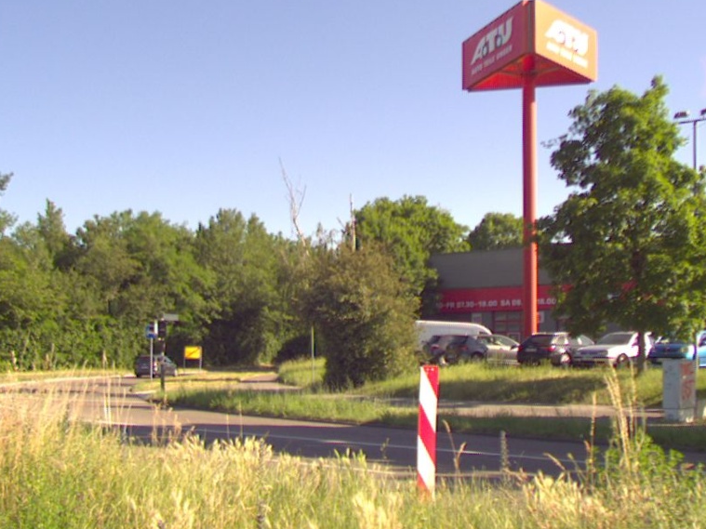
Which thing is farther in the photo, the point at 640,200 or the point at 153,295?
the point at 153,295

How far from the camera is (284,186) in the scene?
156 feet

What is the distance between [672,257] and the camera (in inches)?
1046

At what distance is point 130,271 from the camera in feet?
258

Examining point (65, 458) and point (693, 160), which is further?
point (693, 160)

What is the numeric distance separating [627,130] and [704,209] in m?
3.31

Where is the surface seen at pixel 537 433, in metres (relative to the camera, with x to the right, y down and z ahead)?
(3.74, 3.37, 19.18)

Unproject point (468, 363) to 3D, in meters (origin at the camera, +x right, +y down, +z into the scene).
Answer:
(4.57, 3.88, 37.58)

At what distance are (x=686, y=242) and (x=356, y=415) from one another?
10798mm

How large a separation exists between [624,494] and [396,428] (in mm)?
11239

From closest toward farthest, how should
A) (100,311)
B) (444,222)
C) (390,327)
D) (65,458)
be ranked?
(65,458), (390,327), (100,311), (444,222)

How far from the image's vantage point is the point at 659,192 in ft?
89.2

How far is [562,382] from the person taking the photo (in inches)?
1178

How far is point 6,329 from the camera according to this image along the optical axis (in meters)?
68.8

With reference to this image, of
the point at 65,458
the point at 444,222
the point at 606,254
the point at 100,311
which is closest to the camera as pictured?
the point at 65,458

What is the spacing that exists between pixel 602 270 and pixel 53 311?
5447 centimetres

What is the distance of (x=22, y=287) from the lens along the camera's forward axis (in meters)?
68.4

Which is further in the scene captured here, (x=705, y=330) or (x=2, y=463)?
(x=705, y=330)

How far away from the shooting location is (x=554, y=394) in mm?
28898

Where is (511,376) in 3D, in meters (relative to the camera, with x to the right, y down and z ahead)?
(5.50, 3.89, 33.10)

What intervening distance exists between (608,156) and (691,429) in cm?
1244

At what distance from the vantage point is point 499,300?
62488mm

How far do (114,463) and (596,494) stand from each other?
5.70 metres
